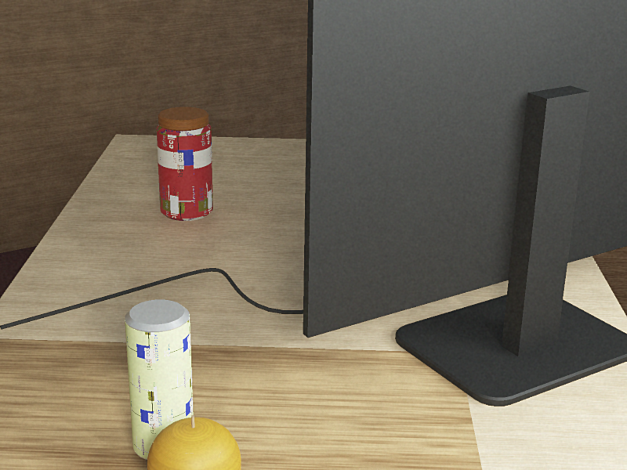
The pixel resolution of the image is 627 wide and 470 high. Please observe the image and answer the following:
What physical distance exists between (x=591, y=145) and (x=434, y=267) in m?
0.214

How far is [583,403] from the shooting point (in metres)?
0.952

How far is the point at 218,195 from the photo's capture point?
1451 millimetres

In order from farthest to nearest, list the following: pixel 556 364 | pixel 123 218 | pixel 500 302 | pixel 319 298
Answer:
pixel 123 218
pixel 500 302
pixel 556 364
pixel 319 298

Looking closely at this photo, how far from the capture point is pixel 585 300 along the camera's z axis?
3.790 feet

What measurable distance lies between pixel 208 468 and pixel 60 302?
432 millimetres

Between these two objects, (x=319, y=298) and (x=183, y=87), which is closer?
(x=319, y=298)

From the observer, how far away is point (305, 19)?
12.580ft

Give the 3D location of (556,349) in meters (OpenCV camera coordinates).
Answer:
(0.252, 0.119, 1.026)

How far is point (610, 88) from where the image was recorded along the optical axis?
987 mm

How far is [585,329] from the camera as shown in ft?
3.505

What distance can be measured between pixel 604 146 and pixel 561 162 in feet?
0.302

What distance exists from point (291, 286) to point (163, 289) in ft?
0.492

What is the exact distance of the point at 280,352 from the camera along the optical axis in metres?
1.029

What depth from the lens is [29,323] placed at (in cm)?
108.0

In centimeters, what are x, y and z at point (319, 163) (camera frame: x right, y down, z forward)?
(0.5, -6.0, 82.6)

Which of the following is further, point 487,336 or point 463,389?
point 487,336

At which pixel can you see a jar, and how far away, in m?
[185,163], 1.319 m
